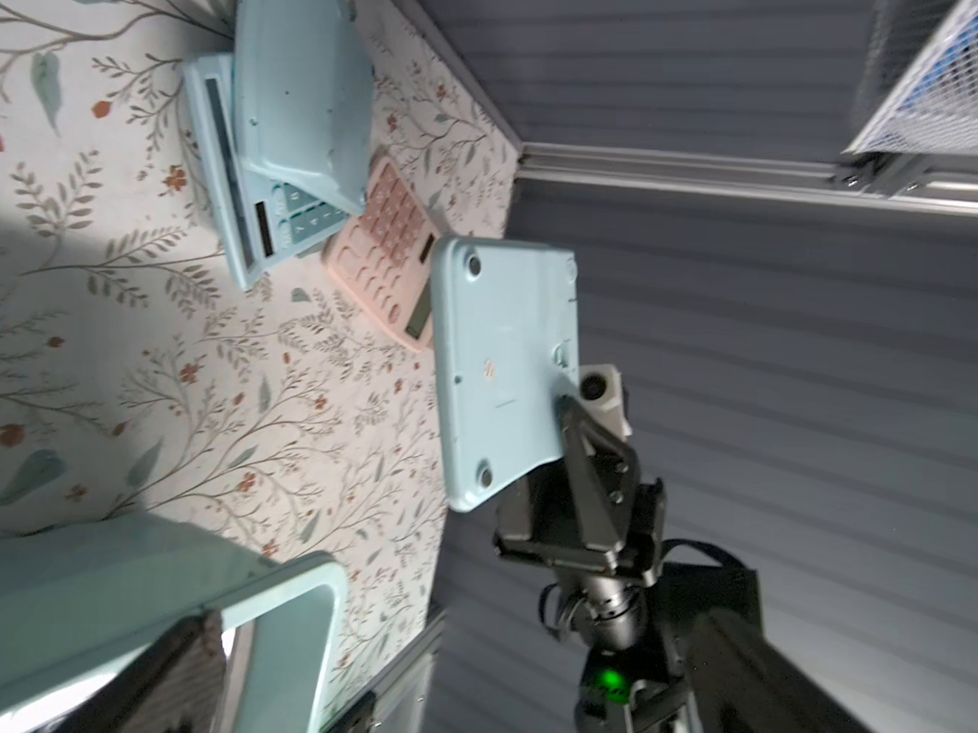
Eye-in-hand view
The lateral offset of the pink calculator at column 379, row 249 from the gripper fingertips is 0.062 m to the left.
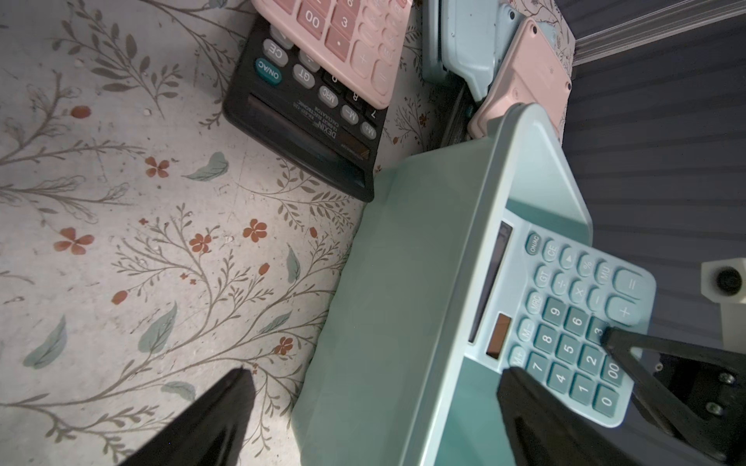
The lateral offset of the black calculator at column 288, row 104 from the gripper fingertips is 0.057 m to the left.
